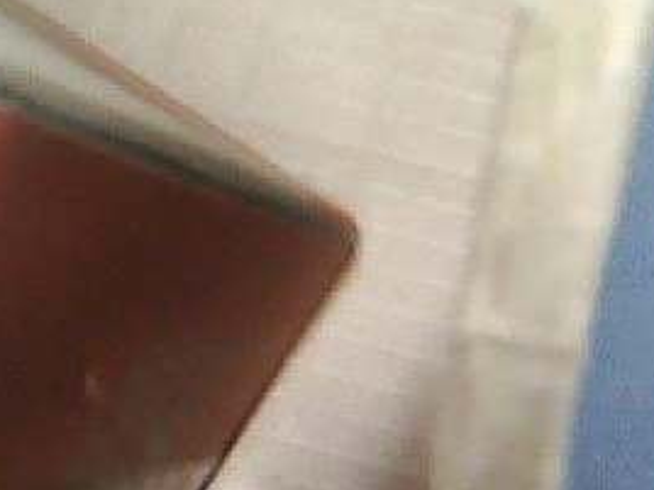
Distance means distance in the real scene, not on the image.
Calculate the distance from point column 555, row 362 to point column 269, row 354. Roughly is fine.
About 6 in apart.

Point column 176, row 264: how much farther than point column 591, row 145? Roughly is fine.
Just about 3 in.

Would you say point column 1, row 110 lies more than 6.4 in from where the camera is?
No

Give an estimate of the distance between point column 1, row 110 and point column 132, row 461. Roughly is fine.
Around 3 in, point to point.

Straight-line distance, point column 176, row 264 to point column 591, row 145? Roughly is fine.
Estimated: 4 in.

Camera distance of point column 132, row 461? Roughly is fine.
The camera is 7 in from point column 132, row 461.

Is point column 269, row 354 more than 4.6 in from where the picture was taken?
Yes

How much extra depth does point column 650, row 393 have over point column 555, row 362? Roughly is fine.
Depth difference is 18 in.

